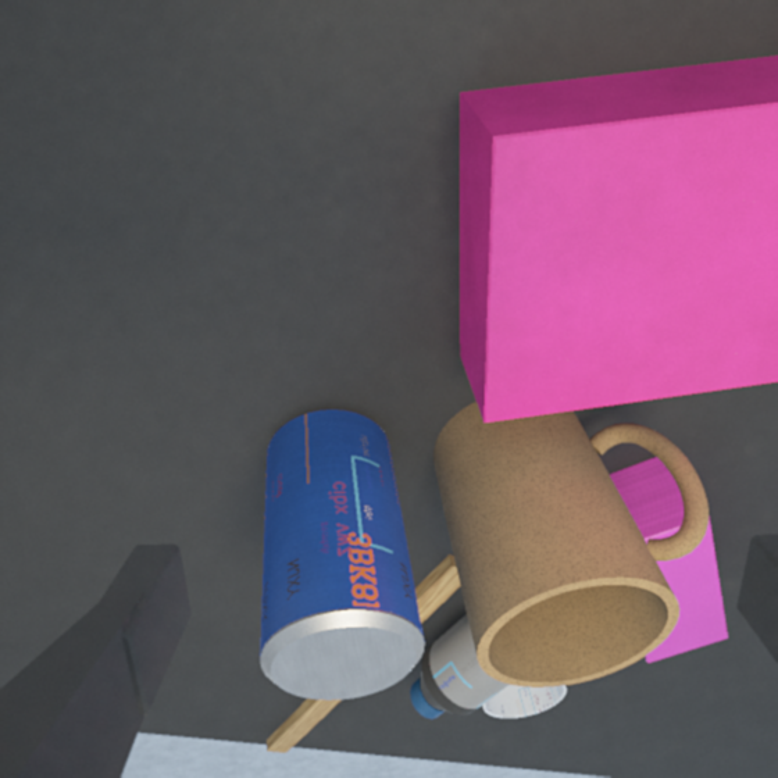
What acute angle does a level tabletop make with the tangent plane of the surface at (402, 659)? 0°
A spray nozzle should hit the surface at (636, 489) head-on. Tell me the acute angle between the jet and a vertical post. 90°
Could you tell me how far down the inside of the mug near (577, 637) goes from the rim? 11.4 centimeters
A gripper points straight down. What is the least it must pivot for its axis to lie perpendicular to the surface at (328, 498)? 90°
